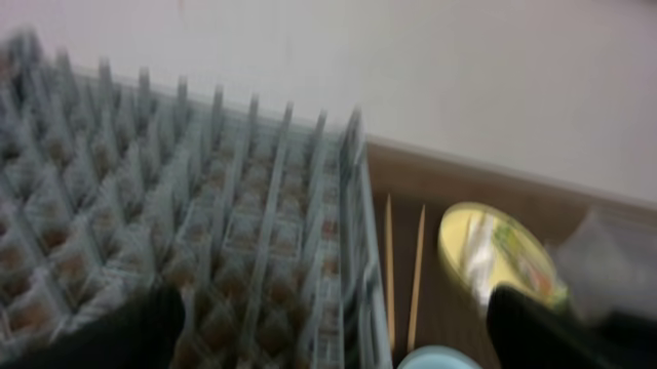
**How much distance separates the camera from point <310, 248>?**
410 mm

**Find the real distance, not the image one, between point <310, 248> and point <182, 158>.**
227 mm

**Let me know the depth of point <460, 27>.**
539 mm

